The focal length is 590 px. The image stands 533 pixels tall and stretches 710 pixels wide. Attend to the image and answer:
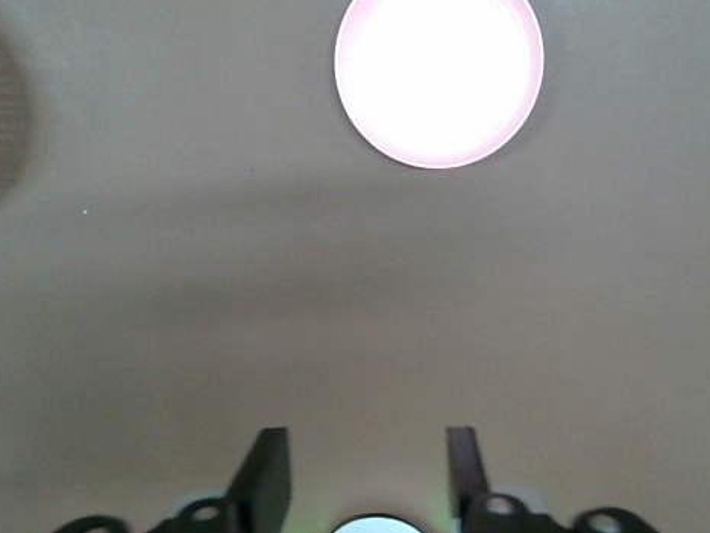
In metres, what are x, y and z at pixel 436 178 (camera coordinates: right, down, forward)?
(0.084, -0.090, 0.595)

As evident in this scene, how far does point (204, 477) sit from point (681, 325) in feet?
1.929

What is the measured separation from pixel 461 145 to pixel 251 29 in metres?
0.234

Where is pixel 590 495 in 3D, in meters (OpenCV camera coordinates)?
(0.284, 0.276, 0.693)

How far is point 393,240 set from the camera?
622 mm

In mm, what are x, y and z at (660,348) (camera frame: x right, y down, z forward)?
(338, 91, 624)

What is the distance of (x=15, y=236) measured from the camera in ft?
2.205

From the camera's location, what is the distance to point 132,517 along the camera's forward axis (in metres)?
0.776

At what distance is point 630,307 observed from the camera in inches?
24.16

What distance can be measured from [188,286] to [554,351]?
41.1cm

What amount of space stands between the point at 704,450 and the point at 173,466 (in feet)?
2.080

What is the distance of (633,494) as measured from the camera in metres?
0.686

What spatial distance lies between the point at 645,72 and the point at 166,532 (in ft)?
1.900

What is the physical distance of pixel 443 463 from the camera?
701 mm

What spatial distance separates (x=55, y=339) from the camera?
707mm

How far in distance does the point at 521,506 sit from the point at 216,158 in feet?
1.824

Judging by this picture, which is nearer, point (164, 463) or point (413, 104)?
point (413, 104)

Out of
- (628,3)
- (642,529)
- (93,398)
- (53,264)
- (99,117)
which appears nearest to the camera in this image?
(642,529)

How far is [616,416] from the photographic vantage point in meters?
0.656

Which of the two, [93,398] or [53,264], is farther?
[93,398]

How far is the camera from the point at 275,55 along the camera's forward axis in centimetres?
57.7

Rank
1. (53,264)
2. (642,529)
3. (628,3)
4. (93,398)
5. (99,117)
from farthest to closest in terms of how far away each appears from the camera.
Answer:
(93,398) > (53,264) > (99,117) > (628,3) > (642,529)
